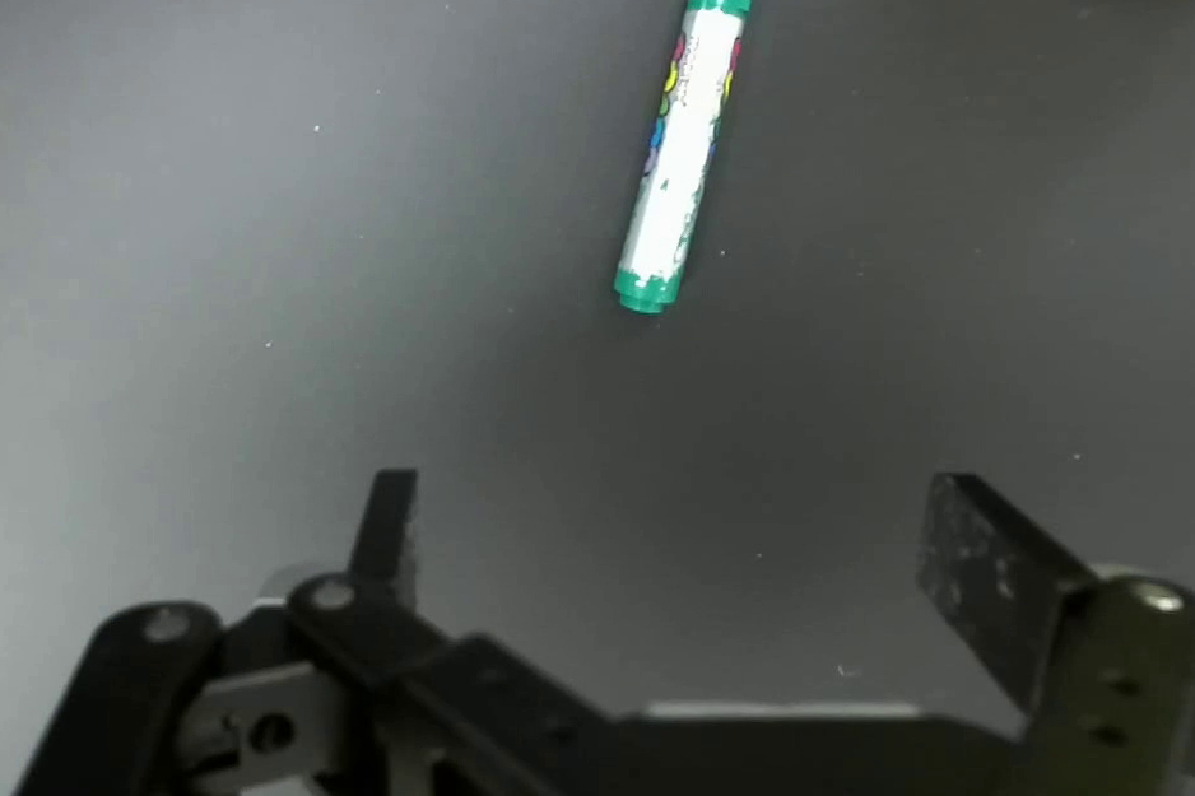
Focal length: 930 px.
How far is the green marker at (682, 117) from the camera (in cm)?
27.0
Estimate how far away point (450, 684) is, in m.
0.091
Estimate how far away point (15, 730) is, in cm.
35.4
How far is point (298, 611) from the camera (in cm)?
11.2
